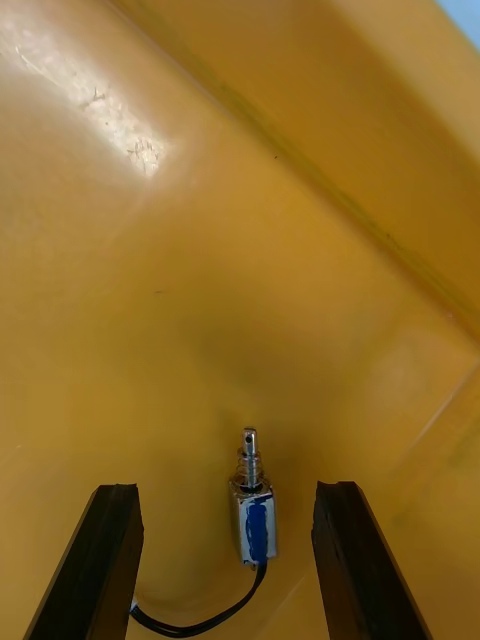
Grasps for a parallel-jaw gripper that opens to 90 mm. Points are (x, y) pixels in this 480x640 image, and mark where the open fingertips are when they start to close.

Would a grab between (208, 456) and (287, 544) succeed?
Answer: Yes

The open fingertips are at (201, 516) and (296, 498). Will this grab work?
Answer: Yes

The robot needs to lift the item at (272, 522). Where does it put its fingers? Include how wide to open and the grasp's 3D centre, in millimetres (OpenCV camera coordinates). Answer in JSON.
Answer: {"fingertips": [[204, 518], [294, 504]], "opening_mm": 38, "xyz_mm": [8, 82, 160]}

